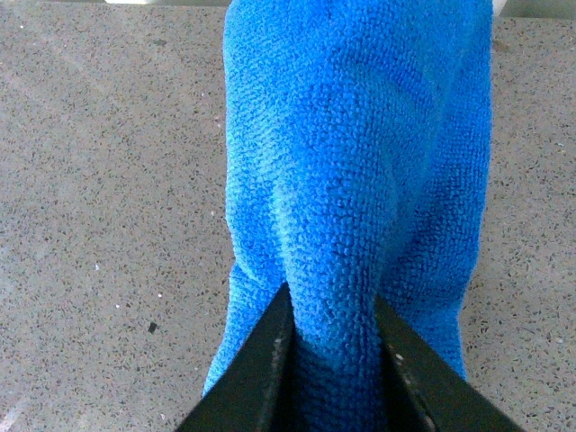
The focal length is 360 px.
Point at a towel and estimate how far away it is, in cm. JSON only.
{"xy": [360, 161], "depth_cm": 8.1}
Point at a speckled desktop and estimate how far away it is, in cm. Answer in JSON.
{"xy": [99, 197], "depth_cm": 28.5}
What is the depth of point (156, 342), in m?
0.247
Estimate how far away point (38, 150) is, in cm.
30.8
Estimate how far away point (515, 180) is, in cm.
23.9
